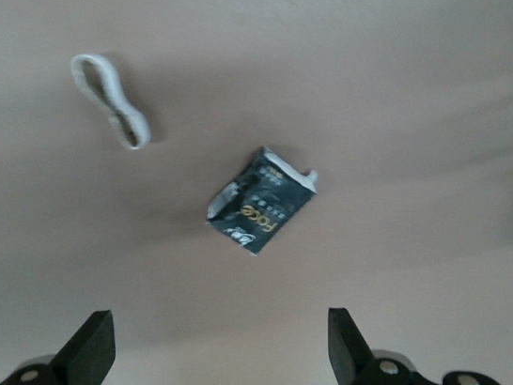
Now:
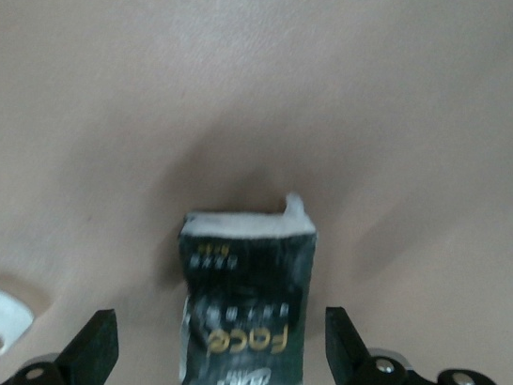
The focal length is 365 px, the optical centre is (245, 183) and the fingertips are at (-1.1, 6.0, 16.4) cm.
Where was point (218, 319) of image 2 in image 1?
[254, 201]
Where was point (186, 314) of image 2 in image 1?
[233, 190]
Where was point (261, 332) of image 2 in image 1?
[265, 219]
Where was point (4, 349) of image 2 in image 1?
[137, 148]
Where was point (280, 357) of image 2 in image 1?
[263, 234]
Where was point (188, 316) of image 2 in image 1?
[235, 192]
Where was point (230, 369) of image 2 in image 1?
[240, 226]
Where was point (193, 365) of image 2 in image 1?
[223, 214]
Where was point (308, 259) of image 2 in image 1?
[304, 202]
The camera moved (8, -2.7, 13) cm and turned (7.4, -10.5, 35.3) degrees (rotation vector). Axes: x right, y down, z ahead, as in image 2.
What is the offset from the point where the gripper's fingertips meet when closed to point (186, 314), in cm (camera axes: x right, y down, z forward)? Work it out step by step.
Match in image 1: (233, 190)
Lens distortion: small
With the camera's turn undone = (233, 190) rotated by (-7.4, 10.5, -35.3) degrees = (317, 221)
Disparity in x = 317 − 186 = 131 px
Pixels from centre = 317 − 245 = 72 px
Depth = (focal length × move right − pixels from centre × move ahead) / disparity = (365 × 8 − 72 × 13) / 131 = (2920 − 936) / 131 = 1984 / 131 = 15.1 cm
Right of the camera = (x − centre x) × depth / focal length = (186 − 245) × 15.1 / 365 = -2.4 cm
Down from the camera = (y − centre y) × depth / focal length = (314 − 183) × 15.1 / 365 = 5.4 cm
From the fingertips = (right, down, depth) − fingertips = (-2.4, 5.4, 15.1) − (-1.1, 6.0, 16.4) = (-1.3, -0.6, -1.3) cm
Between the fingers? yes
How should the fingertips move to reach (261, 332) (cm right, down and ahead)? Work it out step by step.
Match in image 1: (265, 219)
Lens distortion: small
With the camera's turn undone = (265, 219) rotated by (-7.4, 10.5, -35.3) degrees = (363, 227)
Disparity in y = 227 − 332 = -105 px
Pixels from centre = 227 − 183 = 44 px
Depth = (focal length × move down − pixels from centre × move ahead) / disparity = (365 × (-2.7) − 44 × 13) / (-105) = (-985.5 − 572) / (-105) = -1557.5 / (-105) = 14.8 cm
Right of the camera = (x − centre x) × depth / focal length = (261 − 245) × 14.8 / 365 = 0.6 cm
Down from the camera = (y − centre y) × depth / focal length = (332 − 183) × 14.8 / 365 = 6.0 cm
From the fingertips = (right, down, depth) − fingertips = (0.6, 6.0, 14.8) − (-1.1, 6.0, 16.4) = (1.7, 0.0, -1.6) cm
Between the fingers? yes
